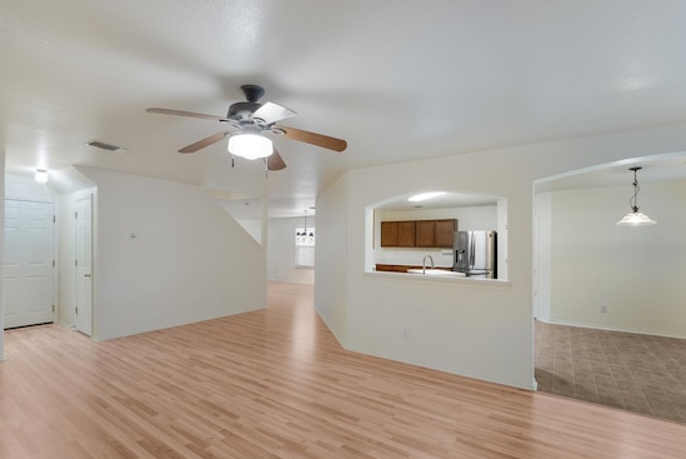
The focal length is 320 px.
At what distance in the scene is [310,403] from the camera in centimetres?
285

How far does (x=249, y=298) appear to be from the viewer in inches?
268

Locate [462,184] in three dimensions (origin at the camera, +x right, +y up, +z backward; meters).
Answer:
(1.35, 0.51, -3.80)

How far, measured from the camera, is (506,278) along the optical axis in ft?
11.7

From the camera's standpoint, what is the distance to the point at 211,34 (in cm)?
158

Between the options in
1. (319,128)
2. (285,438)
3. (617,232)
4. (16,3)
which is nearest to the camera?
(16,3)

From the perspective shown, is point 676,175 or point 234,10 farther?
point 676,175

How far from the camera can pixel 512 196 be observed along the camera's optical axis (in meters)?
3.54

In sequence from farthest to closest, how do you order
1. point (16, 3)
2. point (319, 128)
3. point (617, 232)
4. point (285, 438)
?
point (617, 232) → point (319, 128) → point (285, 438) → point (16, 3)

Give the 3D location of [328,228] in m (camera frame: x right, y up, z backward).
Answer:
(-0.30, 0.02, -6.06)

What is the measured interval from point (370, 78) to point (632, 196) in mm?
6112

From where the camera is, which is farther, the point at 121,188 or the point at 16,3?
the point at 121,188

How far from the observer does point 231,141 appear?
2000 mm

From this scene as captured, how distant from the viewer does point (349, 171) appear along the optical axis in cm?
457

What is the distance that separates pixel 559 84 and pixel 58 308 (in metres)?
7.55

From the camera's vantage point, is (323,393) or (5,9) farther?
(323,393)

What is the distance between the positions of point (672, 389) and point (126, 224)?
7.07 metres

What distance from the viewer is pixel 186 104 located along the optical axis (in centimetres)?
237

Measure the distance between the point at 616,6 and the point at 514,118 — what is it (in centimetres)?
127

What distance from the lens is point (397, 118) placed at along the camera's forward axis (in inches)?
106

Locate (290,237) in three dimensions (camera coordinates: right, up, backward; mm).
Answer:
(-1924, -278, -11508)

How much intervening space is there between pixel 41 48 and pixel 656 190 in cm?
789

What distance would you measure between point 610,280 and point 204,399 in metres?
6.74
